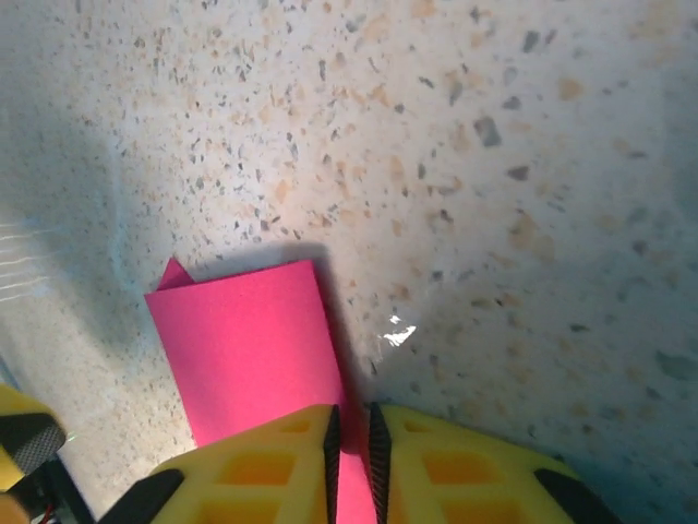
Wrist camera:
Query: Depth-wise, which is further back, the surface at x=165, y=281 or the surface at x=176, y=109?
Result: Comparing the surface at x=176, y=109 and the surface at x=165, y=281, the more distant object is the surface at x=165, y=281.
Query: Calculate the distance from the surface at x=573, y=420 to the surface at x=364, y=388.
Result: The 3D distance between the surface at x=573, y=420 and the surface at x=364, y=388 comes to 0.043 metres.
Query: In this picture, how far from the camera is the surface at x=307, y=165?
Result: The distance between the camera and the surface at x=307, y=165 comes out to 0.090 metres.
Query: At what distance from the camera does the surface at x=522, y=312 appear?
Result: From the viewpoint of this photo, the surface at x=522, y=312 is 0.066 metres away.
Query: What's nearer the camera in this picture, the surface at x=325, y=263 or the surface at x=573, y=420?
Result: In the comparison between the surface at x=325, y=263 and the surface at x=573, y=420, the closer to the camera is the surface at x=573, y=420.
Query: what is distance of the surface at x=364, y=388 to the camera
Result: The surface at x=364, y=388 appears at a camera distance of 0.094 metres.
